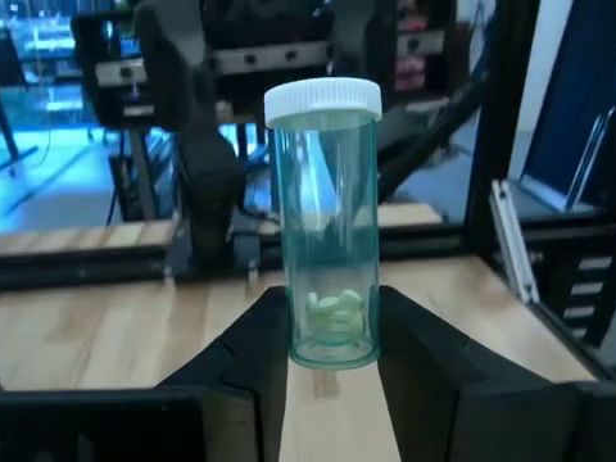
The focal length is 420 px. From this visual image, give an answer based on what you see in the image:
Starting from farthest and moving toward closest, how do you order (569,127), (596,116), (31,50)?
(31,50), (569,127), (596,116)

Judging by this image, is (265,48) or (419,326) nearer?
(419,326)

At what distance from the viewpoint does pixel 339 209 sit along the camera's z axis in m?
0.094

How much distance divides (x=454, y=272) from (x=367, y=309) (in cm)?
48.0

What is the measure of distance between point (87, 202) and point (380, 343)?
10.102ft

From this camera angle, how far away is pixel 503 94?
1.584 ft

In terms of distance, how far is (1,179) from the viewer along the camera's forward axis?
3228 millimetres

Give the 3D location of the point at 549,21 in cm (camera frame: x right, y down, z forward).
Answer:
(163.3, -141.9, 287.6)

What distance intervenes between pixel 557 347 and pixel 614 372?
4.7 cm

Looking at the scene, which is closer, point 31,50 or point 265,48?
point 265,48

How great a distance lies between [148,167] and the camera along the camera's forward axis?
1.783 m

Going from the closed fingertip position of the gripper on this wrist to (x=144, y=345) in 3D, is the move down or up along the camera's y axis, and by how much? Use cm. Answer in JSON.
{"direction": "down", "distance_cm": 10.1}

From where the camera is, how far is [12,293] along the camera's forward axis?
51.6cm

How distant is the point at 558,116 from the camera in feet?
9.085

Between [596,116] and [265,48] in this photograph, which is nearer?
[265,48]

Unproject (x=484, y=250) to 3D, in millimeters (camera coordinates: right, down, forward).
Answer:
(238, 27, 572)

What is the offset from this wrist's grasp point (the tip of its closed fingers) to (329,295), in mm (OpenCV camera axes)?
(0, -5, -13)

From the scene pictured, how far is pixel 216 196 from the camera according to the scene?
1.606 feet

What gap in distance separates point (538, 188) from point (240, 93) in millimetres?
3111

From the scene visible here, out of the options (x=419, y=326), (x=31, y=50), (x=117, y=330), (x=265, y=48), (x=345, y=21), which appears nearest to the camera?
(x=419, y=326)

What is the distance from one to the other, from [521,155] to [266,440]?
3779 mm

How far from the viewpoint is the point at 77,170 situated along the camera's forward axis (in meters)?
3.372

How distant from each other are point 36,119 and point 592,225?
421.7 cm

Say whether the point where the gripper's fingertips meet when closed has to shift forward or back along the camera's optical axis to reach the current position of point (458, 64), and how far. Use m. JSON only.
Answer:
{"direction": "forward", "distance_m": 0.103}

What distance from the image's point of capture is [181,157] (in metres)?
0.470

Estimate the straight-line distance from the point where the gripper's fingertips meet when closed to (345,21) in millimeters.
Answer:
122

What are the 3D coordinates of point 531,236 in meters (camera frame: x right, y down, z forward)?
(0.308, 0.008, 0.585)
